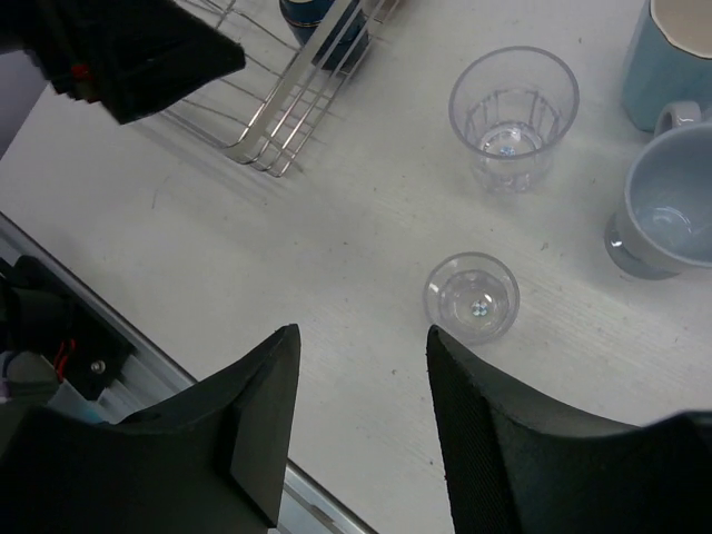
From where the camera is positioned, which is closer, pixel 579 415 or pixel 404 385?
pixel 579 415

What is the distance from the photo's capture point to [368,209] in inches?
15.88

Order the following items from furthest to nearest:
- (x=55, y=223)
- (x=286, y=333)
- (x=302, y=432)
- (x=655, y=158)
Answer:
(x=55, y=223) → (x=302, y=432) → (x=655, y=158) → (x=286, y=333)

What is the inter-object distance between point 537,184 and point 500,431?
13.18 inches

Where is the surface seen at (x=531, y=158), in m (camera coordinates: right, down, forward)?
(0.109, -0.076, 0.286)

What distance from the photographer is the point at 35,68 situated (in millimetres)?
581

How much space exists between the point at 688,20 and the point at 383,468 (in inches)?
14.54

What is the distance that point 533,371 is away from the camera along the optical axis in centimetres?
33.9

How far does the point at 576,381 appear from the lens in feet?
1.08

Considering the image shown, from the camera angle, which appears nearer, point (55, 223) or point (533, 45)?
point (533, 45)

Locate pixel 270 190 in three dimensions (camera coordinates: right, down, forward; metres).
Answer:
(-0.094, -0.083, 0.437)

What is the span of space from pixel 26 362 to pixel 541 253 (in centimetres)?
53.4

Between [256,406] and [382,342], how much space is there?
0.950ft

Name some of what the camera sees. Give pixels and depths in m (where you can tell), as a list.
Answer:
- smaller glass [472,298]
- grey-blue mug [673,211]: 0.310 m
- clear glass [513,110]

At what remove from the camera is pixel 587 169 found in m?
0.35

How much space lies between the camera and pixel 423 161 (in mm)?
396

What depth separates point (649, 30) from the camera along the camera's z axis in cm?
26.1

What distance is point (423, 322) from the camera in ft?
1.22
